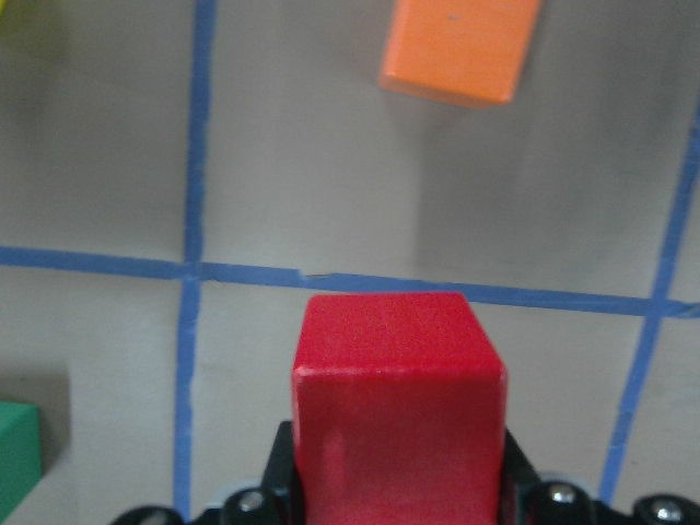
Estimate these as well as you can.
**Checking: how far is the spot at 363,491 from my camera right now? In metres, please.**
0.124 metres

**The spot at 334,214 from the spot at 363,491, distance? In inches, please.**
6.0 inches

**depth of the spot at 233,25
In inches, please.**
9.1 inches

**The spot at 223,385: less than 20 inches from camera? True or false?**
True

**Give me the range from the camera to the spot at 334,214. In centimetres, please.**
25.4 centimetres

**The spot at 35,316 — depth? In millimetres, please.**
263 millimetres

